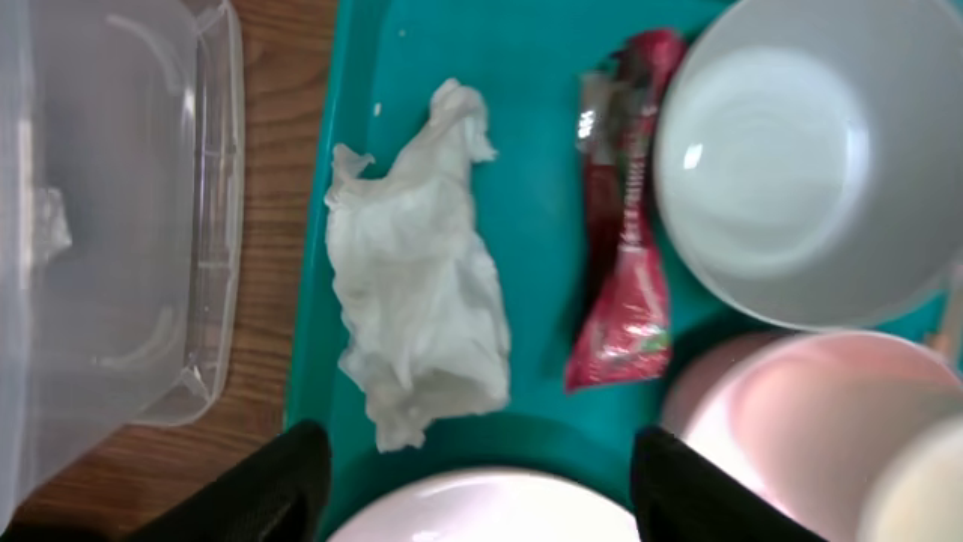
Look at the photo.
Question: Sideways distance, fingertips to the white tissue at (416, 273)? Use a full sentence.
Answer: Seen from the wrist camera, the white tissue at (416, 273) is offset from the fingertips by 2.5 cm left.

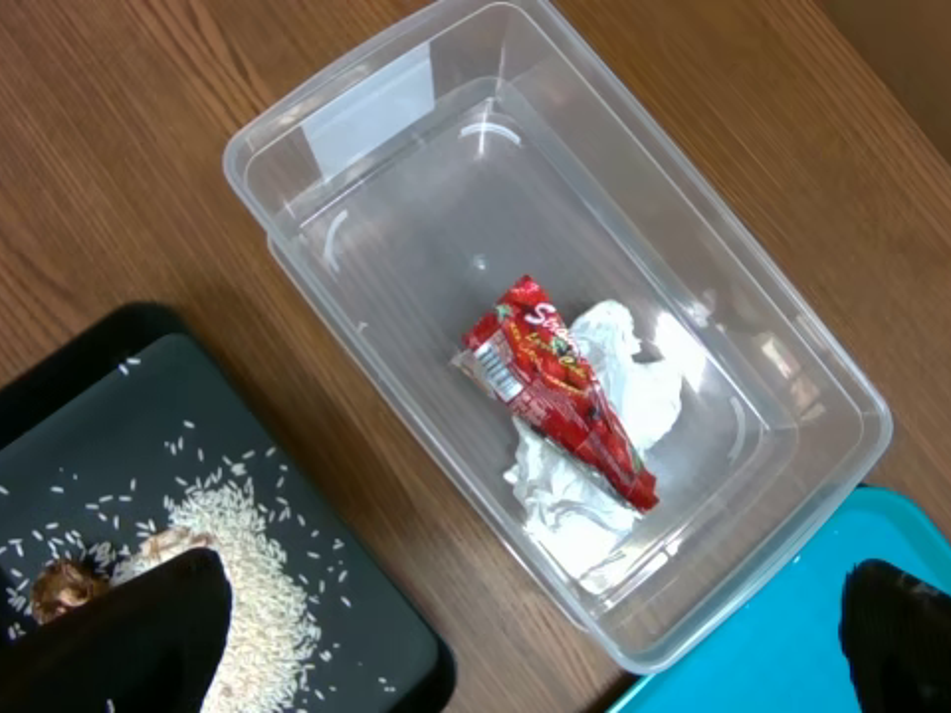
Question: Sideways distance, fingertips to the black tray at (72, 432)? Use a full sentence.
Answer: Seen from the wrist camera, the black tray at (72, 432) is offset from the fingertips by 26.3 cm left.

